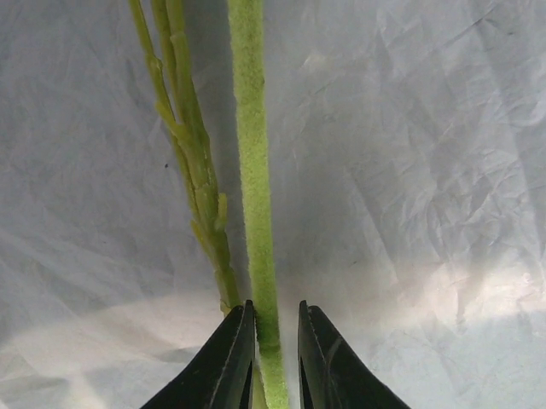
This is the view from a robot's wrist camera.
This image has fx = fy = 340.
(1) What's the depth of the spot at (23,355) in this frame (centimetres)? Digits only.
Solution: 14
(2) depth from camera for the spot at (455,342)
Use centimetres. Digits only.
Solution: 9
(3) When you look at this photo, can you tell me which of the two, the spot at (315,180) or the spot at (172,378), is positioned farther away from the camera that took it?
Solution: spot at (172,378)
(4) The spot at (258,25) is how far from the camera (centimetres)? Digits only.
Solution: 8
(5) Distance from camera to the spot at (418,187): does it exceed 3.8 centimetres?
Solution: yes
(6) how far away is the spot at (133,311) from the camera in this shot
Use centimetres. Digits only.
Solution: 12
